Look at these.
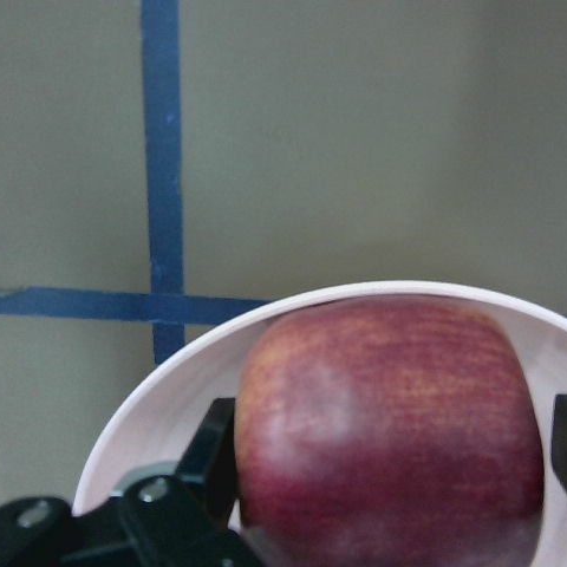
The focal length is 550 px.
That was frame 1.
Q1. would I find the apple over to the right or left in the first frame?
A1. right

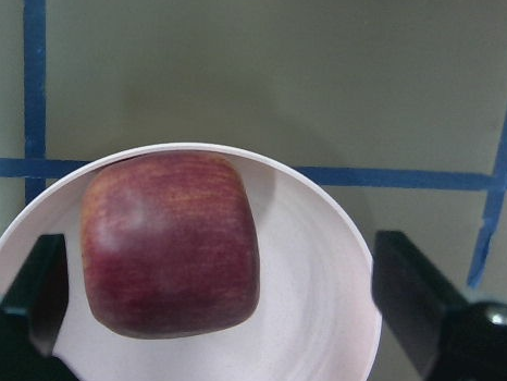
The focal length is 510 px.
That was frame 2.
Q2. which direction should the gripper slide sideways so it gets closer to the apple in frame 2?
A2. left

